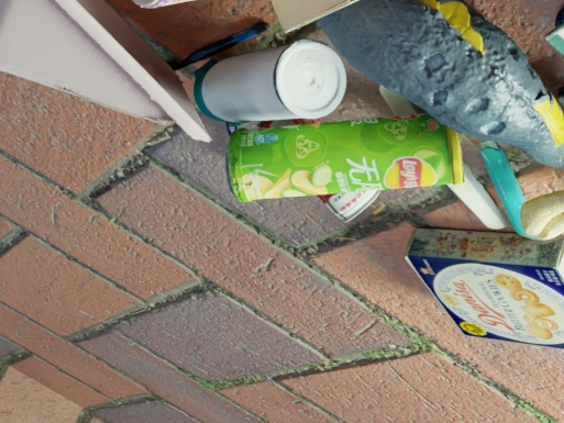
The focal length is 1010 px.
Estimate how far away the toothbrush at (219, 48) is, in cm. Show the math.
Opposite edges: (171, 67), (268, 24)
Real size across the view ≈ 10.7 cm
Size in pixels = √((268 - 171)² + (67 - 24)²) = 106 px
Depth = focal length · real size / size in pixels = 1010 · 10.7 / 106 = 102.0 cm
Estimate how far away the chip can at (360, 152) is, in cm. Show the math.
Opposite edges: (228, 167), (461, 149)
Real size across the view ≈ 22.0 cm
Size in pixels = √((461 - 228)² + (167 - 149)²) = 234 px
Depth = focal length · real size / size in pixels = 1010 · 22.0 / 234 = 95.0 cm
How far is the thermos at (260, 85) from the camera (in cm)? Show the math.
Opposite edges: (194, 83), (346, 78)
Real size across the view ≈ 14.3 cm
Size in pixels = √((346 - 194)² + (83 - 78)²) = 152 px
Depth = focal length · real size / size in pixels = 1010 · 14.3 / 152 = 95.0 cm
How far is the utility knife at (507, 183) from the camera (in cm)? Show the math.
Opposite edges: (487, 141), (528, 236)
Real size across the view ≈ 10.3 cm
Size in pixels = √((528 - 487)² + (236 - 141)²) = 103 px
Depth = focal length · real size / size in pixels = 1010 · 10.3 / 103 = 101.0 cm
